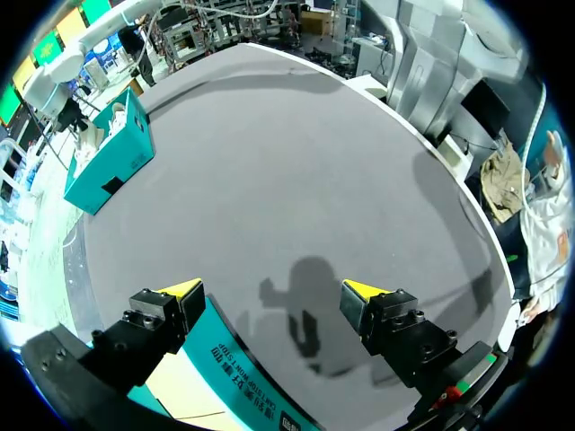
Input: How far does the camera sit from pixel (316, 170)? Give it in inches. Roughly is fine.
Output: Approximately 14 inches
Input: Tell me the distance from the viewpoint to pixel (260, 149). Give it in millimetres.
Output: Approximately 394 millimetres
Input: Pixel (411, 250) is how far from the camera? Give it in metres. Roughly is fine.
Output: Approximately 0.29 metres
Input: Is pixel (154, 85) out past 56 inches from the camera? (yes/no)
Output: No
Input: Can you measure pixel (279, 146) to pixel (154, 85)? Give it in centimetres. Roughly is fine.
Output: Approximately 87 centimetres
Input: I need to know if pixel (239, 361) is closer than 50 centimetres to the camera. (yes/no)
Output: Yes
